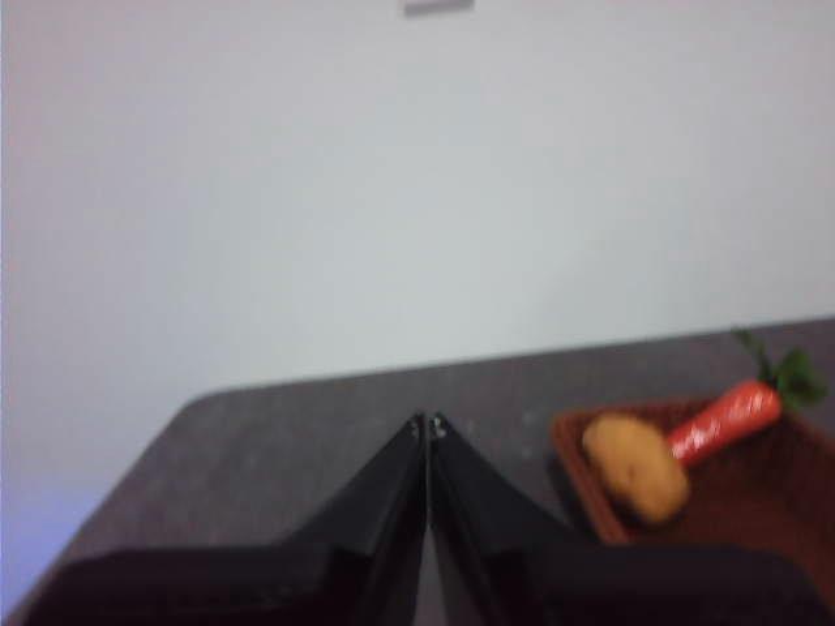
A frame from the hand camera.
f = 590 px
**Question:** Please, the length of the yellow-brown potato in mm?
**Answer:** 93

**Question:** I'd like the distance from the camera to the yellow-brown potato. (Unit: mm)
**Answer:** 441

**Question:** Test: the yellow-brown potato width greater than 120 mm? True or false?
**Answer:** false

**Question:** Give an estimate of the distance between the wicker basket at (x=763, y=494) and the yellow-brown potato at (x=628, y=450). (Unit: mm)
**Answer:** 126

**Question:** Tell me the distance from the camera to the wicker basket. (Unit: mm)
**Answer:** 468

